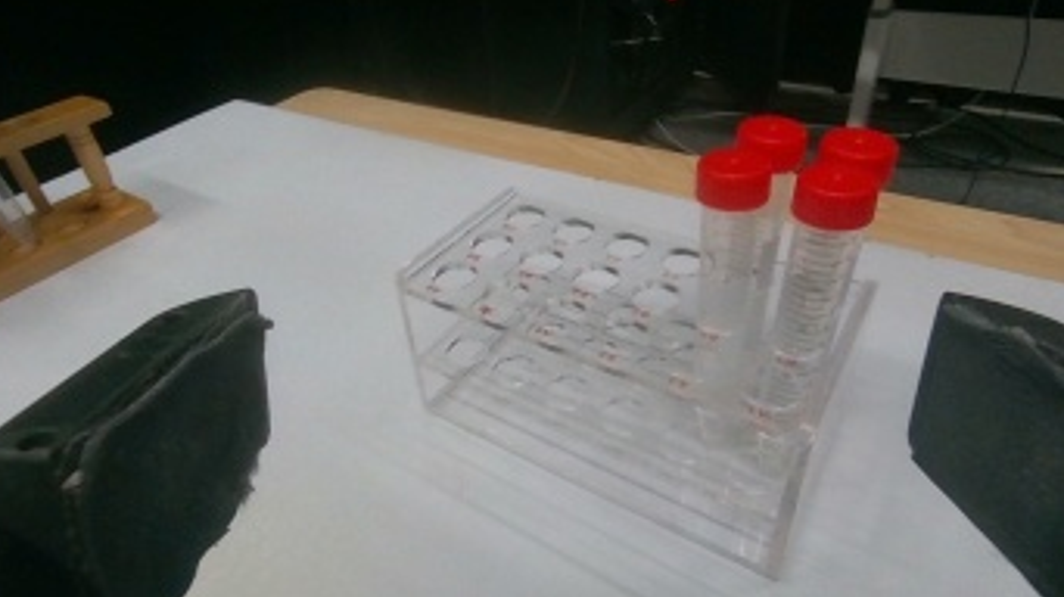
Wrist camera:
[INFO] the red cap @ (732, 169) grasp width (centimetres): 2
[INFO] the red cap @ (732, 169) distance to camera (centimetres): 19
